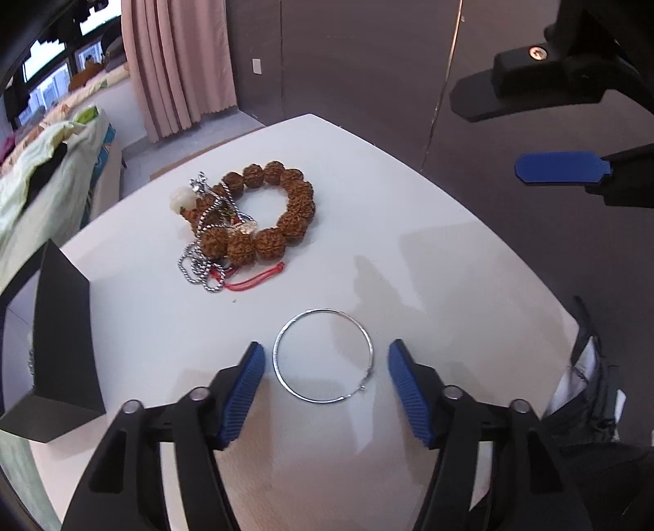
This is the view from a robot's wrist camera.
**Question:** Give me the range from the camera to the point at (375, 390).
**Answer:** 11.0 cm.

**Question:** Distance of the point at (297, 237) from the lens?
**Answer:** 15.1 cm.

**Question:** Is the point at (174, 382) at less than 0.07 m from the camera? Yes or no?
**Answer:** No.

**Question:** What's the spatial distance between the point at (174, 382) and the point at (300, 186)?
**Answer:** 14.6 cm.

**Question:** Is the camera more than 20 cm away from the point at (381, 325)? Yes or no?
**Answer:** No.

